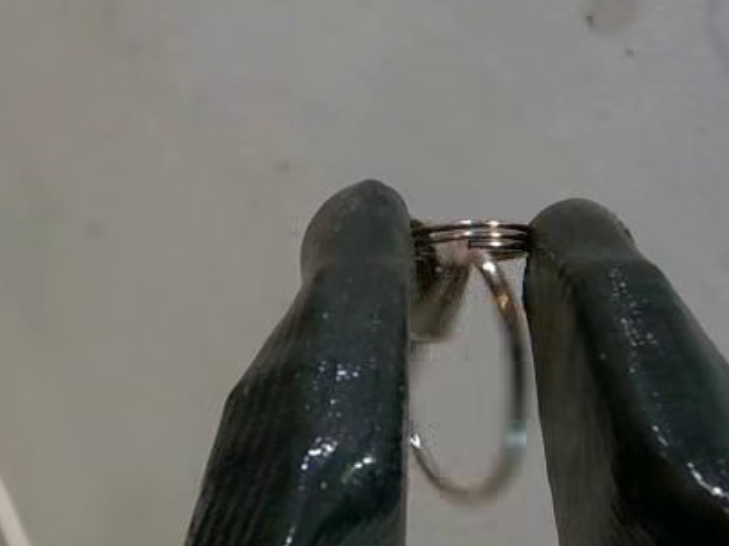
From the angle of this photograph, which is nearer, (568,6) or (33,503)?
(568,6)

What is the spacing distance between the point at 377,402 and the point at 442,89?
1.267ft

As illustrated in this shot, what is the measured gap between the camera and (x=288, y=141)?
51.1 centimetres

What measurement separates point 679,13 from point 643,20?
18 millimetres

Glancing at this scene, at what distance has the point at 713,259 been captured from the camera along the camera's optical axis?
0.34 m

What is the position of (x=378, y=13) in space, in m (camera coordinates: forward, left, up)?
(0.449, -0.009, 0.164)

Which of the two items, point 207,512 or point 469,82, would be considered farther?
point 469,82

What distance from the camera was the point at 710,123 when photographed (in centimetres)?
33.4

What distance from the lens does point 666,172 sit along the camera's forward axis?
13.76 inches

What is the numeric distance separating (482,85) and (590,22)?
71mm

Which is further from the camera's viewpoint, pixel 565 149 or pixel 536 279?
pixel 565 149

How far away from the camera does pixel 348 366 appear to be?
6.4 centimetres

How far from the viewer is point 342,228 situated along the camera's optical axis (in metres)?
0.09

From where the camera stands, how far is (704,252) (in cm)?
34.3

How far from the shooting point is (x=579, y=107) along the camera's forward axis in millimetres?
374

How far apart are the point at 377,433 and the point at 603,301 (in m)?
0.03

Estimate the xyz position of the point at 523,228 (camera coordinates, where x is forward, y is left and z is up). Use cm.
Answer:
(9.5, -2.1, 0.6)

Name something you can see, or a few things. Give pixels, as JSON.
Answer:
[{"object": "metal key ring", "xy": [520, 362]}]
